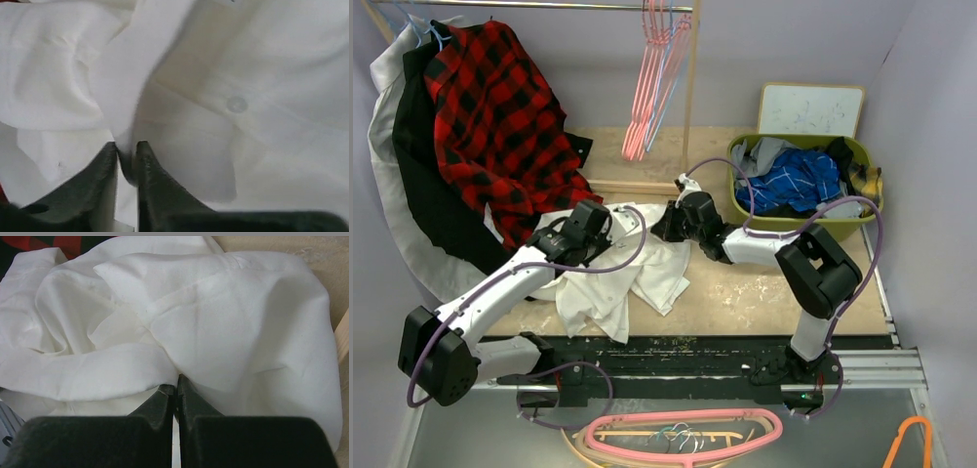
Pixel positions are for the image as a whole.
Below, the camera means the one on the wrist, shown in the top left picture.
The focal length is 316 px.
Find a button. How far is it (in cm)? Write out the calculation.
Position in the image: (235, 104)
Edges: (226, 105), (247, 105)
Size in the image = 247 - 226 = 21 px
True size ≈ 1.1 cm
Depth = focal length * true size / size in the image = 316 * 1.1 / 21 = 16.6 cm
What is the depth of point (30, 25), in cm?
17.1
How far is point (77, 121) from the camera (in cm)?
16.5
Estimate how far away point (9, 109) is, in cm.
17.9
